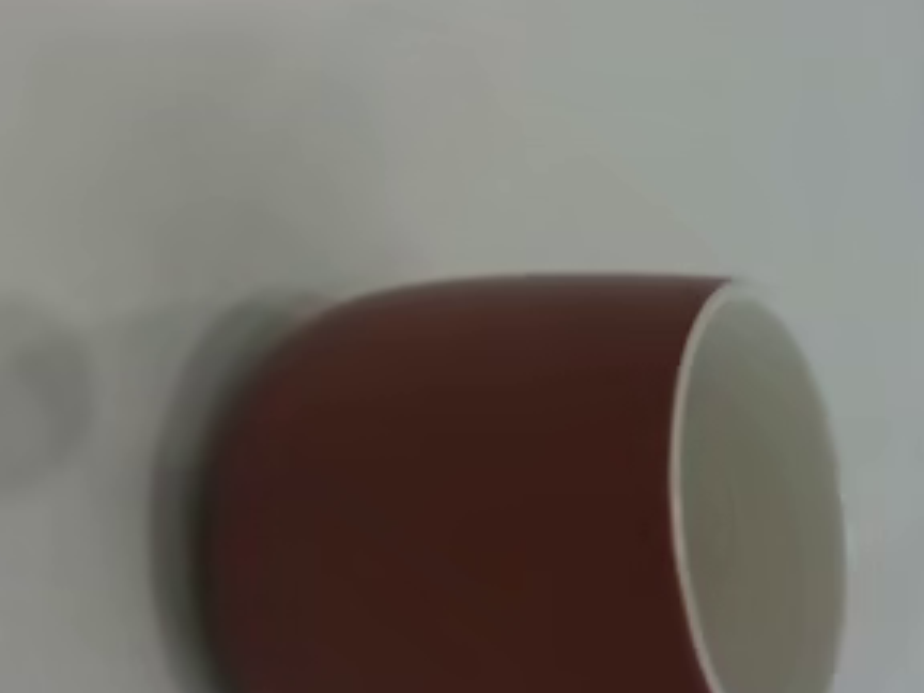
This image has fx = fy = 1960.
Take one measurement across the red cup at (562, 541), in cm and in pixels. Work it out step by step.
True size ≈ 11.7 cm
Endpoints: (197, 565), (840, 524)
Size in pixels = sqrt((840 - 197)^2 + (565 - 524)^2) = 644 px
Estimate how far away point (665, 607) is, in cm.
29.6
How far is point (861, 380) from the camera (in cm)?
66.7
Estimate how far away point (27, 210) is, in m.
0.301
